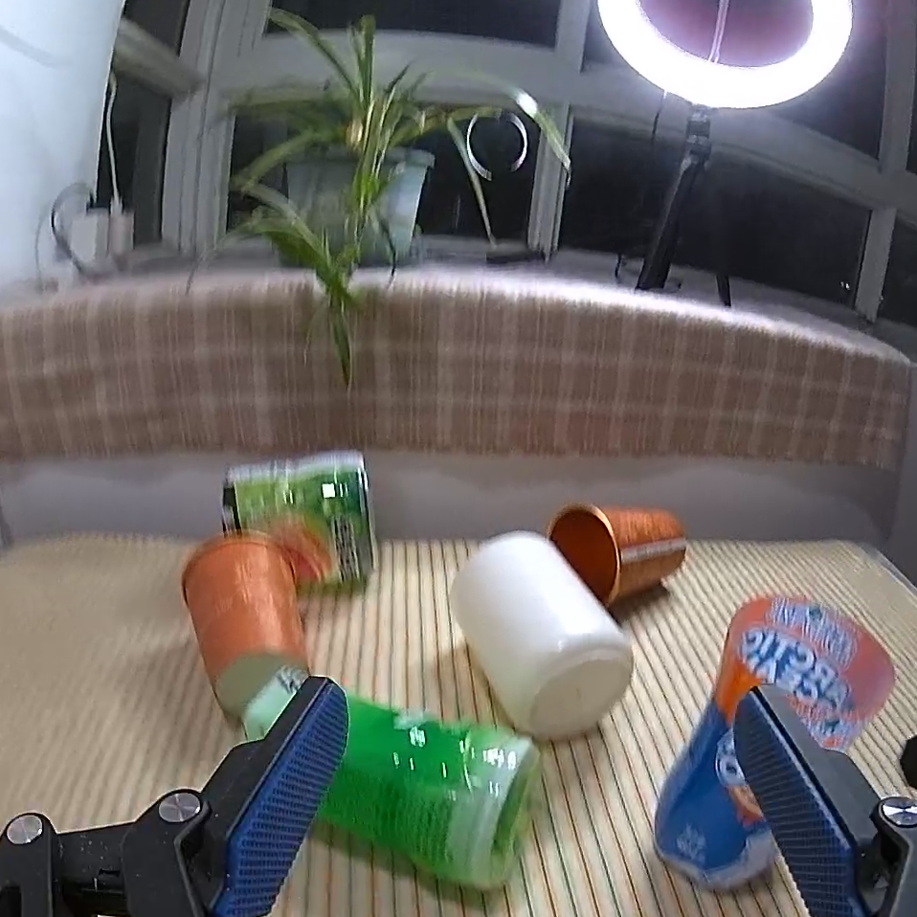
Q1. The white cup at (x=543, y=640), length end to end?
Options: 0.112 m | 0.052 m | 0.240 m | 0.514 m
A1. 0.112 m

Q2. Before I pick it up, is the white cup at (x=543, y=640) wider than 0.04 m?
Options: No | Yes
A2. Yes

Q3. Is the white cup at (x=543, y=640) or is the green carton at (x=306, y=516) the farther one from the camera?
Options: the white cup | the green carton
A3. the green carton

